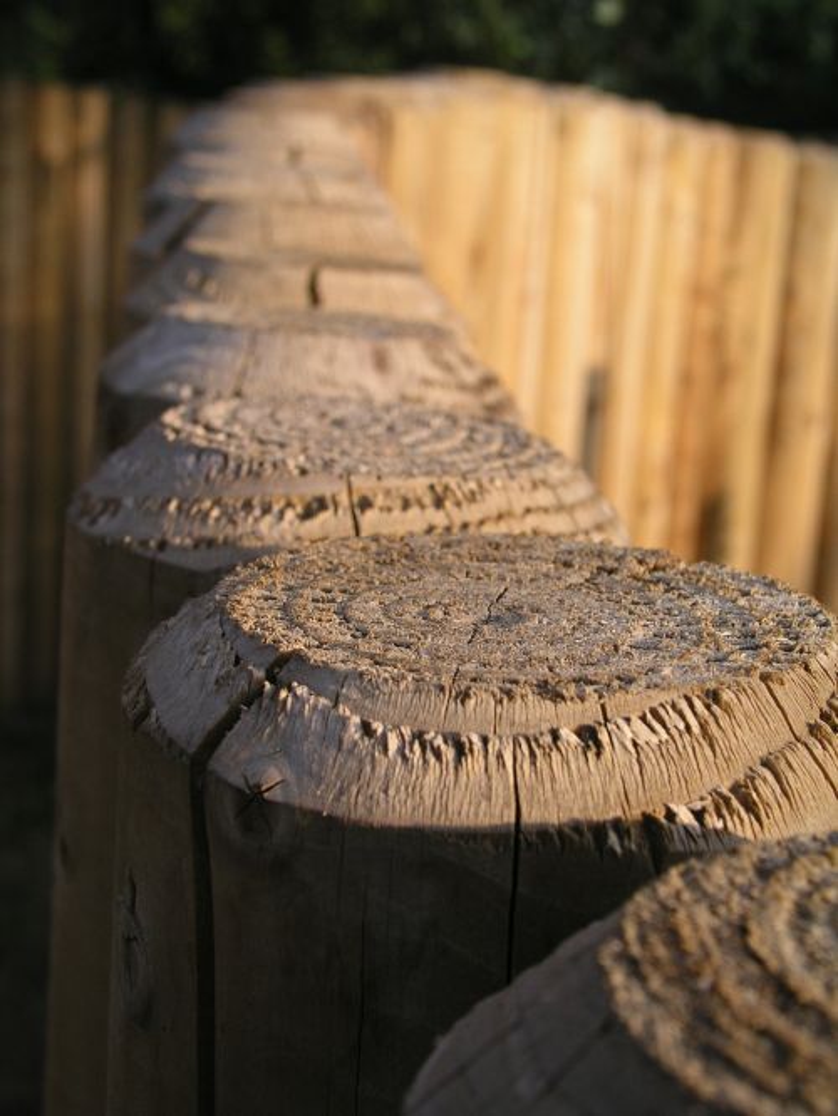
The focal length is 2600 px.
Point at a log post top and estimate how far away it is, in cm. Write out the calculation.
Pixel: (483, 677)
Edge pixels: (131, 682), (835, 672)
Size in the image = sqrt((835 - 131)^2 + (682 - 672)^2) = 704 px
Physical size ≈ 11.0 cm
Depth = focal length * physical size / size in the image = 2600 * 11.0 / 704 = 40.6 cm
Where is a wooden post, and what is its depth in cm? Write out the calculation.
Pixel: (183, 550)
Edge pixels: (52, 1108), (394, 404)
Size in the image = sqrt((394 - 52)^2 + (1108 - 404)^2) = 783 px
Physical size ≈ 15.7 cm
Depth = focal length * physical size / size in the image = 2600 * 15.7 / 783 = 52.1 cm
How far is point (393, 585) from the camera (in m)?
0.442
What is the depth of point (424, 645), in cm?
41.1
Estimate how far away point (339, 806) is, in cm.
38.7
